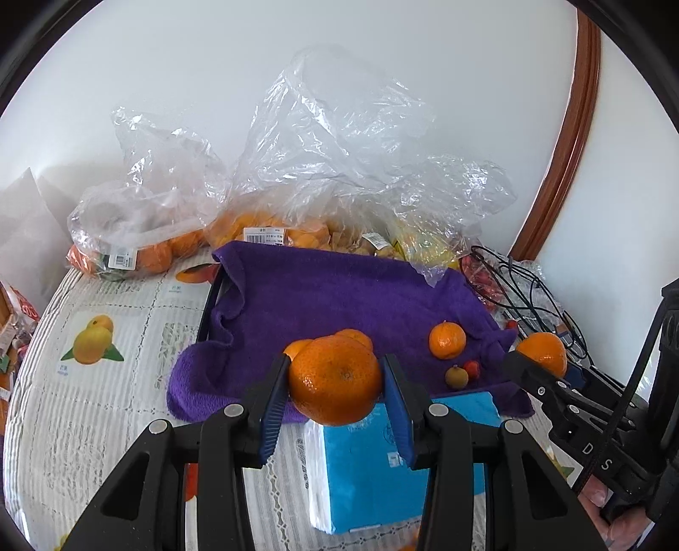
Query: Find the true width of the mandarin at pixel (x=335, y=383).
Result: Around 3.8 centimeters across.
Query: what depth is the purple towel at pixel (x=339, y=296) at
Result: About 31.9 centimeters from the camera.
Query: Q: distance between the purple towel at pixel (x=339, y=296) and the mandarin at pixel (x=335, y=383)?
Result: My estimate is 22.6 centimeters.
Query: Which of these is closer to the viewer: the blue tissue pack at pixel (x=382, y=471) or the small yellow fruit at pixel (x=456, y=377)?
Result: It's the blue tissue pack.
